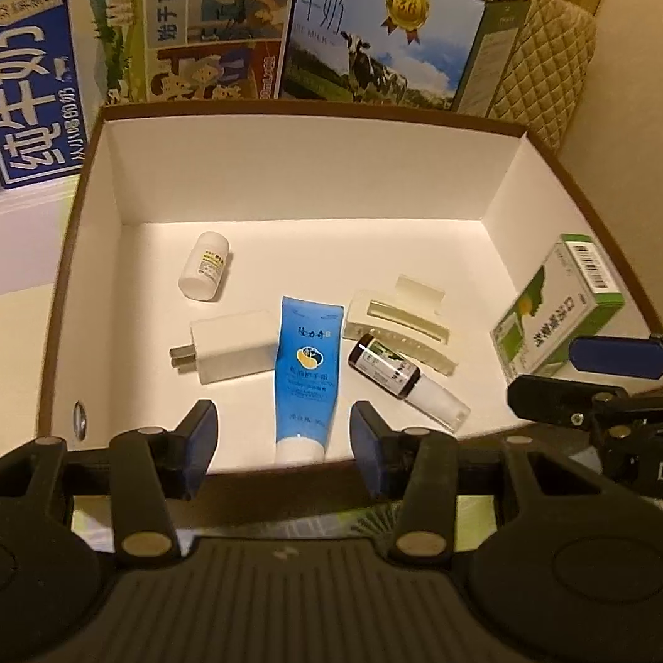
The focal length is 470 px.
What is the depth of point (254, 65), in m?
0.382
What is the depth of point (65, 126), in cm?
36.0
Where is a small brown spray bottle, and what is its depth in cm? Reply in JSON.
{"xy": [406, 384], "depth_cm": 29.2}
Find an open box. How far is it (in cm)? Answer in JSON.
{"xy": [296, 173], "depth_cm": 35.6}
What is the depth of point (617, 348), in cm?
18.2
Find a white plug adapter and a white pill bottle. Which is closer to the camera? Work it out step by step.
White plug adapter: at (230, 355), depth ≈ 27.9 cm
White pill bottle: at (206, 272), depth ≈ 32.4 cm
Comparison: 27.9 < 32.4
Closer to the camera: white plug adapter
